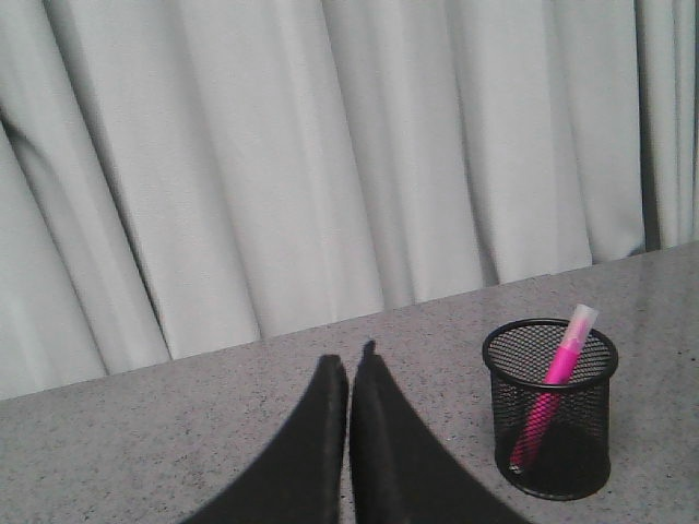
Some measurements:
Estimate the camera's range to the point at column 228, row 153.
61.9 cm.
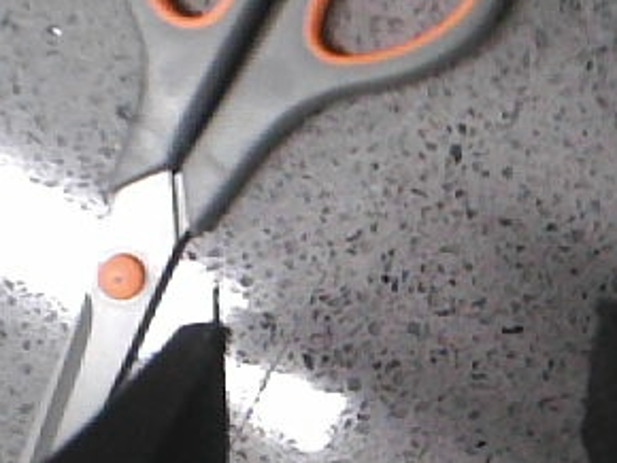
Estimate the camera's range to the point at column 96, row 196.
23.6 cm.
